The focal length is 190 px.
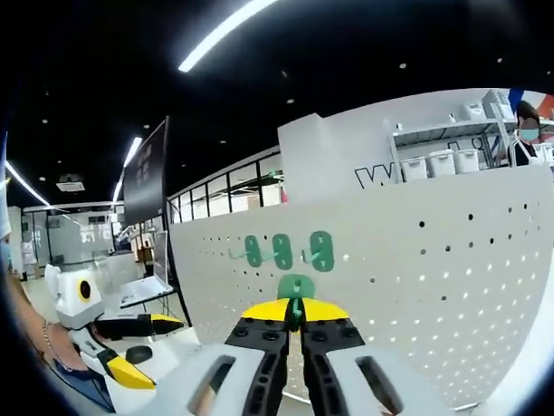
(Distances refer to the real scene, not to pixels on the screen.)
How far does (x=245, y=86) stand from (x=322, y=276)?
103.63 inches

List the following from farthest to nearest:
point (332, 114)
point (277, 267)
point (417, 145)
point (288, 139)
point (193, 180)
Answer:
point (193, 180)
point (288, 139)
point (332, 114)
point (417, 145)
point (277, 267)

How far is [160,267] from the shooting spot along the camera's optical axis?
751 mm

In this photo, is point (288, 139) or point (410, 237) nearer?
point (410, 237)

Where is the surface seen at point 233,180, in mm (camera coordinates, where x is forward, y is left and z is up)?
(4576, 1076, 661)

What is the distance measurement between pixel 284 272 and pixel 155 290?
2.451 feet

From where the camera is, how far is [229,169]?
462.3 centimetres

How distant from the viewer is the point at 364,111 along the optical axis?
233.2 centimetres

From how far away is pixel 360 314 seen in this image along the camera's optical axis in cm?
17.0

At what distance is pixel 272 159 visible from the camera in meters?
3.867

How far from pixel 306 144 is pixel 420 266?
9.377 ft

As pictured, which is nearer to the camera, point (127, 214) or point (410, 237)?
point (410, 237)

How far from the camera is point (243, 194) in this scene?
4.407m

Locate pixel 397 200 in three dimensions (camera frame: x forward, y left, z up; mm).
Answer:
(148, -108, 7)

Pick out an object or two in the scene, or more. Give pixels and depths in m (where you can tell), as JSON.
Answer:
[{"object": "dark screen", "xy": [146, 172], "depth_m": 0.652}, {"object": "person", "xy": [528, 136]}, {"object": "pegboard", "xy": [426, 285], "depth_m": 0.129}, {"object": "held hook assembly", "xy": [296, 289], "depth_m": 0.120}]

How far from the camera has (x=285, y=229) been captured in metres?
0.223

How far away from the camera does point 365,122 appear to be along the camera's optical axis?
2340mm

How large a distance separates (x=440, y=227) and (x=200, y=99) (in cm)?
288.3
